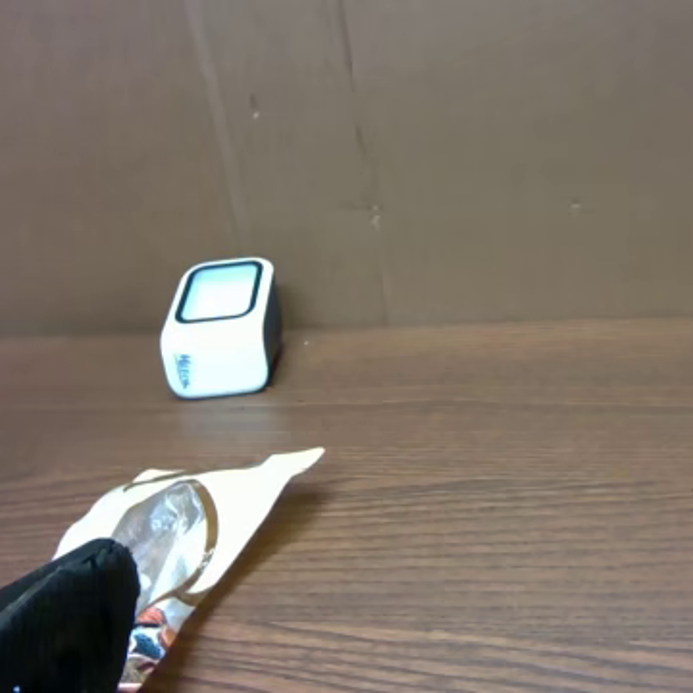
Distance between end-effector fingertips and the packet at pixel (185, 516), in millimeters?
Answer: 285
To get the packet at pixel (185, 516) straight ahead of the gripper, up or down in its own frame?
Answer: down
